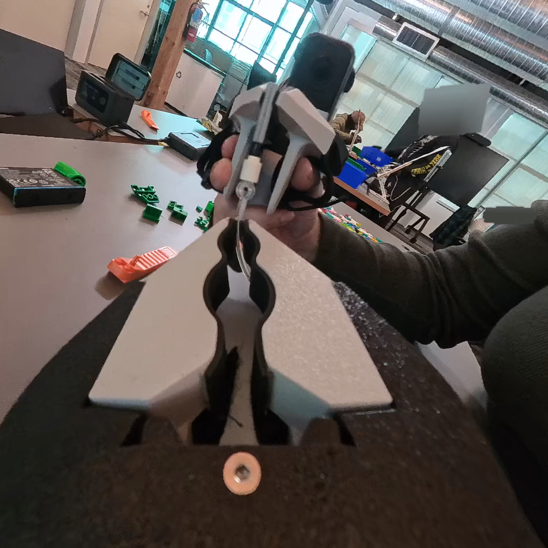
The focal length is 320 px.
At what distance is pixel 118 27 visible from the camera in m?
3.863

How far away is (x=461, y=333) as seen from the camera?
398mm

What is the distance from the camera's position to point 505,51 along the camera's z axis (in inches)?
175.74

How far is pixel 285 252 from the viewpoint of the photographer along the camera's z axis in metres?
0.111

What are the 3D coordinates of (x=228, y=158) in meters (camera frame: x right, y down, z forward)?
(-0.029, -0.071, 0.186)

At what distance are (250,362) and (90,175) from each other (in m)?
0.247

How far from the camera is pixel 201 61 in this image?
13.353 feet

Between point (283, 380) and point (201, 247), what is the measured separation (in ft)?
0.186

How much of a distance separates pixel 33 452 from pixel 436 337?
423mm

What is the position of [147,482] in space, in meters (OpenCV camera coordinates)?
(-0.020, 0.032, 0.049)

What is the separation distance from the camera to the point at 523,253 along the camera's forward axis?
354 mm

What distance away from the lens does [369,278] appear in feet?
1.136

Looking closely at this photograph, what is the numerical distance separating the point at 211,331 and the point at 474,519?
57mm

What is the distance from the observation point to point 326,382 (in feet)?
0.233

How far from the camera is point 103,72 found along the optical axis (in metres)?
3.918

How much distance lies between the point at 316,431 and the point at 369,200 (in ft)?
6.949

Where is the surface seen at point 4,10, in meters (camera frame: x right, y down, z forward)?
(-2.702, -2.636, 2.689)
